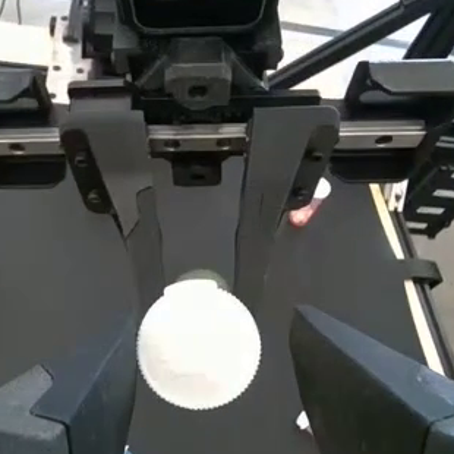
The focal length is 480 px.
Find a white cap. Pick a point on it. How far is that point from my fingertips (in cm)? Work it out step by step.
Where the fingertips would meet: pixel (217, 334), depth ~ 11.0 cm
White cap: pixel (199, 346), depth ~ 9.7 cm
Ahead = object depth - fingertip depth = 9.7 - 11.0 = -1.3 cm
Right of the fingertips ~ -0.5 cm
Down from the fingertips ~ 0.0 cm
Straight-line distance = sqrt(ahead**2 + right**2 + down**2) = sqrt((-1.3)**2 + (-0.5)**2 + 0.0**2) = 1.4 cm
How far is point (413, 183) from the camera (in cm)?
71.5
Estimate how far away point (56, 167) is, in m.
0.207
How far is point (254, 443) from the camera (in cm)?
42.1
